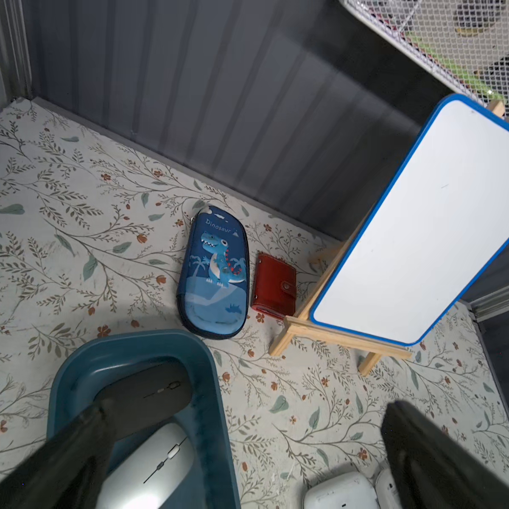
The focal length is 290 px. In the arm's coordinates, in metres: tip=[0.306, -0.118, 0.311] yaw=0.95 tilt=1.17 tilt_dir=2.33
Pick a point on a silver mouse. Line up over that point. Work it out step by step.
Silver mouse: pixel (150, 474)
Where the gripper would land: (136, 467)
Error right in the picture ~ 0.015 m
Error up in the picture ~ -0.006 m
Picture right, in the arm's axes = (cos(yaw), sin(yaw)) = (cos(0.95), sin(0.95)) = (0.582, 0.813)
Picture up, in the arm's axes = (-sin(yaw), cos(yaw)) = (-0.813, 0.582)
Move = error right * picture right + error up * picture up = 0.015 * (0.582, 0.813) + (-0.006) * (-0.813, 0.582) = (0.014, 0.009) m
Target = tip + move = (0.306, -0.118) + (0.014, 0.009) = (0.320, -0.109) m
Distance to move = sqrt(0.014**2 + 0.009**2) = 0.017 m
Lined up already (within 0.02 m)? 0.017 < 0.02, so yes
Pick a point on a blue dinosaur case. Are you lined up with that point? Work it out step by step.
Blue dinosaur case: pixel (215, 276)
Where the gripper would land: (136, 467)
Error right in the picture ~ 0.066 m
Error up in the picture ~ 0.224 m
Picture right, in the arm's axes = (cos(yaw), sin(yaw)) = (cos(0.95), sin(0.95)) = (0.582, 0.813)
Picture up, in the arm's axes = (-sin(yaw), cos(yaw)) = (-0.813, 0.582)
Move = error right * picture right + error up * picture up = 0.066 * (0.582, 0.813) + 0.224 * (-0.813, 0.582) = (-0.144, 0.184) m
Target = tip + move = (0.306, -0.118) + (-0.144, 0.184) = (0.162, 0.066) m
Distance to move = sqrt((-0.144)**2 + 0.184**2) = 0.234 m
Lined up (within 0.02 m)? 0.234 >= 0.02, so no
